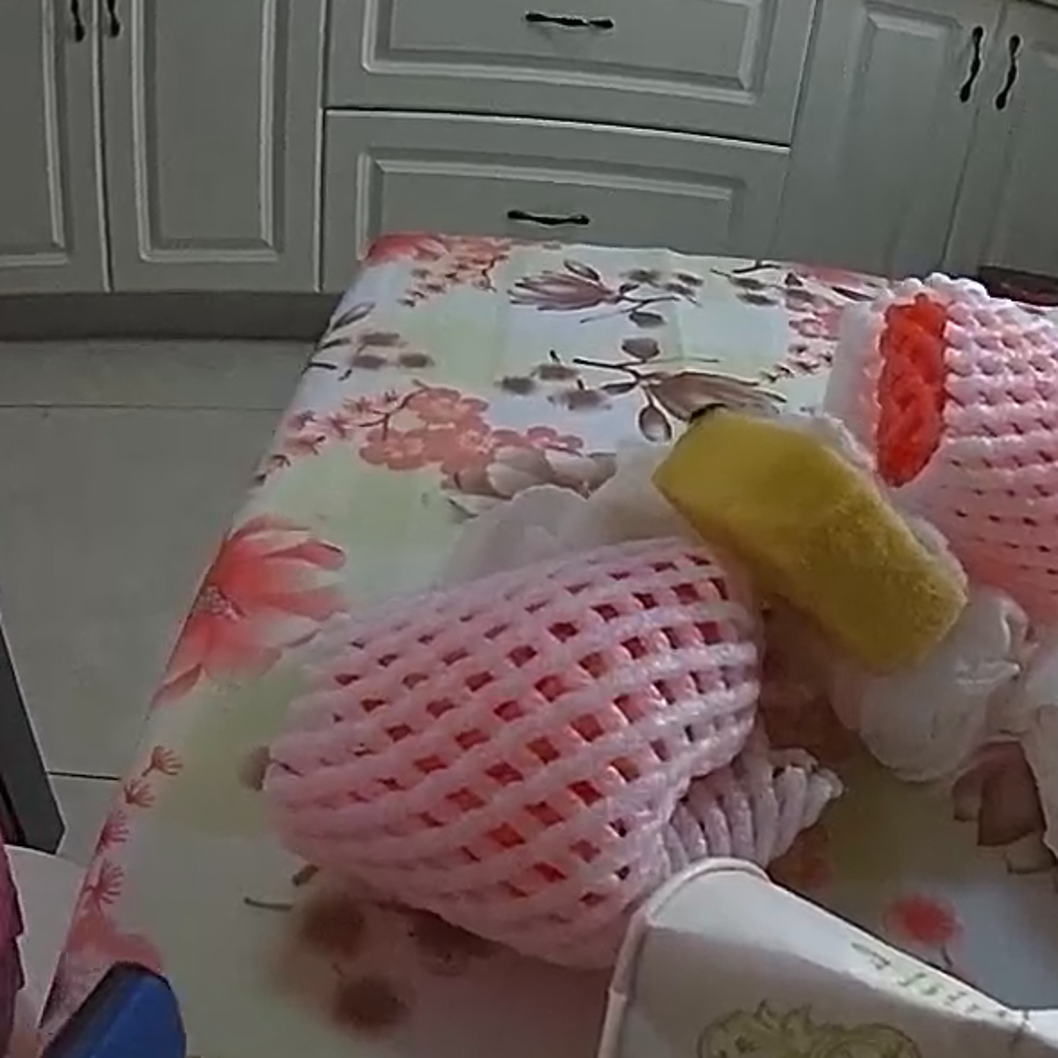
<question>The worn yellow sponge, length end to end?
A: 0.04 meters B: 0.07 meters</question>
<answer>B</answer>
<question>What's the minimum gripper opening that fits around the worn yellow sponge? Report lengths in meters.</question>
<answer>0.03 meters.</answer>
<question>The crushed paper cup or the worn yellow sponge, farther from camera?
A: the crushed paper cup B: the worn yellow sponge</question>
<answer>B</answer>
